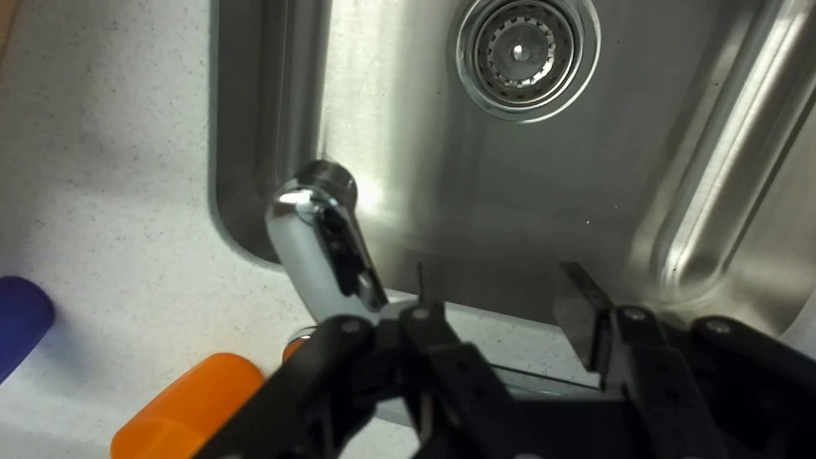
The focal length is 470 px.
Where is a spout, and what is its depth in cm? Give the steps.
Position in the image: (299, 251)
Edges: (280, 260), (362, 235)
Size in the image = sqrt((362 - 280)**2 + (260 - 235)**2) = 86 px
True size ~ 2.6 cm
Depth = focal length * true size / size in the image = 470 * 2.6 / 86 = 14.2 cm
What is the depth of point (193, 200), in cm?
29.9
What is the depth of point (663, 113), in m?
0.386
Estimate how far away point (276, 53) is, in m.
0.366
